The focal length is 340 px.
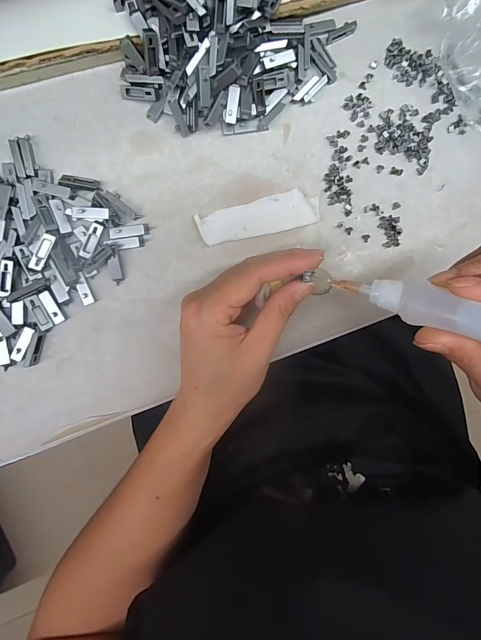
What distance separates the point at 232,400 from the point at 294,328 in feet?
0.257

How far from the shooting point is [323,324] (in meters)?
0.254

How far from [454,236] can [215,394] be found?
0.687 ft

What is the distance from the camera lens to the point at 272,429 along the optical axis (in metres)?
0.323

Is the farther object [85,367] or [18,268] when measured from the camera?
[85,367]

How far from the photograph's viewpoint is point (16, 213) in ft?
0.733

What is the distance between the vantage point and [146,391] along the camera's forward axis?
0.843 ft

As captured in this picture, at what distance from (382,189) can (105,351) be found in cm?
23.0

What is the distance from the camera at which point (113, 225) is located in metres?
0.231

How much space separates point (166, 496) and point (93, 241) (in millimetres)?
170

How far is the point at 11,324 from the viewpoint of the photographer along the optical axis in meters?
0.239

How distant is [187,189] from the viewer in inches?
9.06

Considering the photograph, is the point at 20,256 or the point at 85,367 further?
the point at 85,367

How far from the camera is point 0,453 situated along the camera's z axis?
25.9 cm

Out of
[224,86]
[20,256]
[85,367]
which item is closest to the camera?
[224,86]

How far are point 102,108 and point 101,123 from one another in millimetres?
10

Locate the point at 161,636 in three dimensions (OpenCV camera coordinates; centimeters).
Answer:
(-3.8, 15.6, 20.5)

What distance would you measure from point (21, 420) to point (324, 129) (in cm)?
28.9

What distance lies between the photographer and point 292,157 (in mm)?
229

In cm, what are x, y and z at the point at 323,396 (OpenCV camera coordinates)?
(8.1, 6.7, 33.1)

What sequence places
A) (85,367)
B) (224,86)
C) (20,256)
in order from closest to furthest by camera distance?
(224,86) < (20,256) < (85,367)

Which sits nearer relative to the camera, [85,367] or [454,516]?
[454,516]

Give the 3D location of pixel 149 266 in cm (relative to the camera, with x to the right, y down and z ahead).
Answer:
(-6.2, -4.1, 24.0)
